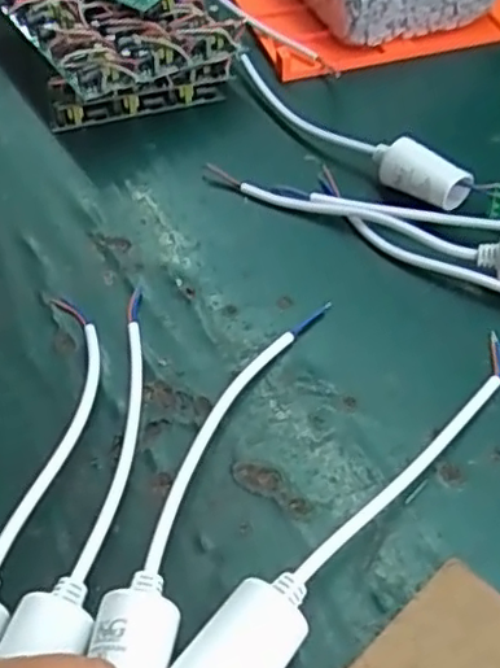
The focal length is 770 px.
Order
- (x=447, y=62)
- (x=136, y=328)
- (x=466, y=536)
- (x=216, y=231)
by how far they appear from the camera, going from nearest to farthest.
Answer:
(x=466, y=536)
(x=136, y=328)
(x=216, y=231)
(x=447, y=62)

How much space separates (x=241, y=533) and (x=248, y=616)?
4.7cm

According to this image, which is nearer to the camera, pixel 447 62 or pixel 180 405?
pixel 180 405

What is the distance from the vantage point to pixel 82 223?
41.8 cm

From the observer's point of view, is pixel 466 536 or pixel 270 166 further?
pixel 270 166

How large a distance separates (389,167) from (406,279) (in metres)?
0.069

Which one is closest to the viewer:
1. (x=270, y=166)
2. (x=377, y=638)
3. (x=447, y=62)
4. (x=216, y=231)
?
(x=377, y=638)

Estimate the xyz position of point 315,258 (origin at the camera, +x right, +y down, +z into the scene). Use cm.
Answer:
(3.3, -3.8, 39.6)

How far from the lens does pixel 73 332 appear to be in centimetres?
36.6

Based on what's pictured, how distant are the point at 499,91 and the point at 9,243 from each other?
311 mm

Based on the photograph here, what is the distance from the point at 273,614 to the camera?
256mm

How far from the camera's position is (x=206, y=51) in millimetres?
469

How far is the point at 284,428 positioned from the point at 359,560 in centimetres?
6.5

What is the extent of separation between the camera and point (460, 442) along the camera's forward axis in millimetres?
322

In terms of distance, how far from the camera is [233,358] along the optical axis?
1.166 feet

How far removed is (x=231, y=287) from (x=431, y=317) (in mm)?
99

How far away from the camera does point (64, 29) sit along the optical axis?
1.563 feet

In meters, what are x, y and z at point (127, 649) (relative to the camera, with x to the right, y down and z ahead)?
(-0.039, 0.100, 0.244)

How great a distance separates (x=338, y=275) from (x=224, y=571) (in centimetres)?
16.3

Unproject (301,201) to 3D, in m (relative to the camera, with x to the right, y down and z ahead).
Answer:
(0.027, -0.071, 0.418)

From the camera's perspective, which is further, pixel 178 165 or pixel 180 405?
pixel 178 165

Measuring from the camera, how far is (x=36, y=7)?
1.630 feet

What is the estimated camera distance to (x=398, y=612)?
0.903ft
